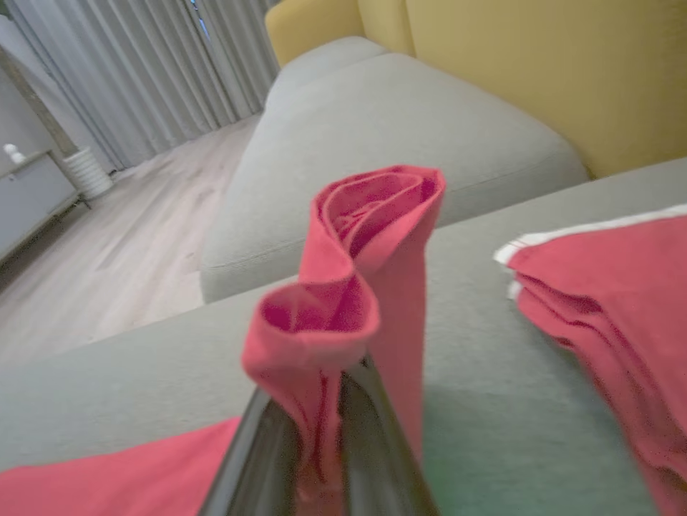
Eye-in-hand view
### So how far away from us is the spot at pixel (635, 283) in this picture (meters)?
0.160 m

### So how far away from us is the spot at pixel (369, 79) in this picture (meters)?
0.947 m

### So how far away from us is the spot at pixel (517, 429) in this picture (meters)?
0.159 m

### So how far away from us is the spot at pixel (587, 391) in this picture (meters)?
0.165 m

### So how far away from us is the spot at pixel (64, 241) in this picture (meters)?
2.134 m

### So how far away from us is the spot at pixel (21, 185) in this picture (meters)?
2.055 m

